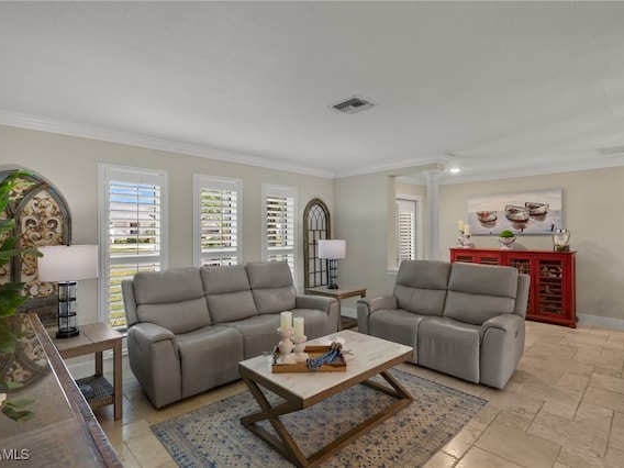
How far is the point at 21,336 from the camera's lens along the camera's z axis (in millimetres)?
1521

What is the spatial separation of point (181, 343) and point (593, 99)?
12.6ft

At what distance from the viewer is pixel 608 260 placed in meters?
5.08

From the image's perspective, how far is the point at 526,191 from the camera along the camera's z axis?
228 inches

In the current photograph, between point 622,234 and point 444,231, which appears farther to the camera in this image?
point 444,231

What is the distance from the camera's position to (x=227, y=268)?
3916mm

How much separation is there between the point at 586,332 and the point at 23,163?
6823 mm

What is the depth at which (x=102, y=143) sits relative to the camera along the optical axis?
3492 millimetres

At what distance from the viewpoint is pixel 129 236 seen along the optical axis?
3.63m

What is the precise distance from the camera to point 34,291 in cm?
309

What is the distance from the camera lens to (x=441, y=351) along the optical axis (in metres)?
3.33

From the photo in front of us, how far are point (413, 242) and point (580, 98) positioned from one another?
4.73 m

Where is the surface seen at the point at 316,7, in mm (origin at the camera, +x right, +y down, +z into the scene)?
(22, -1060, 1614)

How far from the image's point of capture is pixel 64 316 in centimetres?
266

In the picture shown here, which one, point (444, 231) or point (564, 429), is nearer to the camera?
point (564, 429)

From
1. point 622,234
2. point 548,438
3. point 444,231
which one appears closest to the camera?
point 548,438

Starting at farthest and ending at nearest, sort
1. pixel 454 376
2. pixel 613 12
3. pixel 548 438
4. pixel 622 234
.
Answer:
pixel 622 234 > pixel 454 376 > pixel 548 438 > pixel 613 12

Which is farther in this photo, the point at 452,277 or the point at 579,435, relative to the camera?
the point at 452,277

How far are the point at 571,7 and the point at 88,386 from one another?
12.9 ft

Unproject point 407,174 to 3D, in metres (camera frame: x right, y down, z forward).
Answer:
(1.41, -0.89, 5.15)

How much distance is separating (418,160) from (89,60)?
13.2ft

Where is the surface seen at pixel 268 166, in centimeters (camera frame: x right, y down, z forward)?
(-63, -97, 495)

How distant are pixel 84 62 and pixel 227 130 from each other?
4.99 feet
